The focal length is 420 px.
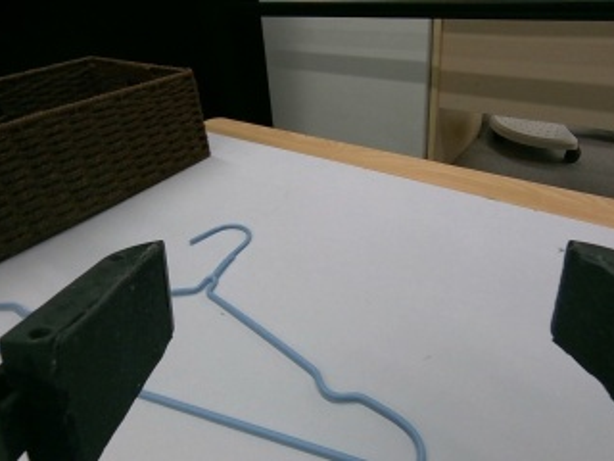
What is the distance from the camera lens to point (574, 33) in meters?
1.118

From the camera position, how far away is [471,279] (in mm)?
337

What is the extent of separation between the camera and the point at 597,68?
112.3cm

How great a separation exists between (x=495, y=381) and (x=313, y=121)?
1.589m

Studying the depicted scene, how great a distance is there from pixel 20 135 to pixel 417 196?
403 millimetres

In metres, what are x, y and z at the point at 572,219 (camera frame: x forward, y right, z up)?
(0.387, 0.254, 0.010)

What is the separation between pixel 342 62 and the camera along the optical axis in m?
1.551

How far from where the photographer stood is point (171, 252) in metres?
0.415

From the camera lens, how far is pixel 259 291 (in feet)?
1.162

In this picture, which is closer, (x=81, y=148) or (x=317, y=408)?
(x=317, y=408)

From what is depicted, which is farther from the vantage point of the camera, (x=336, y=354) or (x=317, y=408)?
(x=336, y=354)

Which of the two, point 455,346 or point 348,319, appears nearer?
point 455,346

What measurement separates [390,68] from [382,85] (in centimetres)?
6.7

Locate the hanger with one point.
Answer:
[296,356]

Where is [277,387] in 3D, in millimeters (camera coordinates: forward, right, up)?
(275, -19, -103)

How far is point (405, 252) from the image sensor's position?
37.4 centimetres

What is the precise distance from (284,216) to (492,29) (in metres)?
1.153

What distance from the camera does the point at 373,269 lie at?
360mm
